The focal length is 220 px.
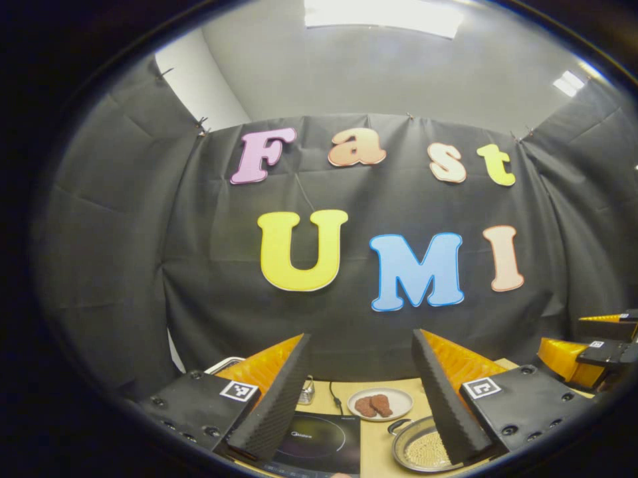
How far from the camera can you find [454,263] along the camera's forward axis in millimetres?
640

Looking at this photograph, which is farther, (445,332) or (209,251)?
(209,251)

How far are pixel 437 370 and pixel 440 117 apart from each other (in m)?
2.561

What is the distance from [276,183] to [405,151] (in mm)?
586

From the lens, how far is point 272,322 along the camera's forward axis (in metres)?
0.725

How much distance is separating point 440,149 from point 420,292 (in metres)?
0.752

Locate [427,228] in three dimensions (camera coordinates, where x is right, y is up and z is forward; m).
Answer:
(0.391, 0.047, 0.697)

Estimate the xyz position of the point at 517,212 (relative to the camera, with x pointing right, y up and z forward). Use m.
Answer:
(0.883, 0.144, 0.640)

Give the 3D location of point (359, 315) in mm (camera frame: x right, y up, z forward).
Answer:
(130, -298, 678)

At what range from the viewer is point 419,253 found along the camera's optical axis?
26.64 inches

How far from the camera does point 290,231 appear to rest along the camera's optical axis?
2.517 feet

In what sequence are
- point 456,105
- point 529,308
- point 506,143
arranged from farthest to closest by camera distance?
point 456,105, point 506,143, point 529,308

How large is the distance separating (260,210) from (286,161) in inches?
11.01

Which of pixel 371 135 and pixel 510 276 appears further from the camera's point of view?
pixel 371 135

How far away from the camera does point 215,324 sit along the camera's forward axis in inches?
29.58

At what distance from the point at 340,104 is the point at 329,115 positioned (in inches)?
48.38

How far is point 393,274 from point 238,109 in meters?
2.428

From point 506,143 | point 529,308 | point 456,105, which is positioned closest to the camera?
point 529,308

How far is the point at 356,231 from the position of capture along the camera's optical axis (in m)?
0.734

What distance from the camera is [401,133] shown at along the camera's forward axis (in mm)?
868

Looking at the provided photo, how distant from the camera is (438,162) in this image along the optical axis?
778 millimetres

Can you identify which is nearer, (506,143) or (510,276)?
(510,276)

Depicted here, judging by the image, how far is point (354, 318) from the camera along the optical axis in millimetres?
680
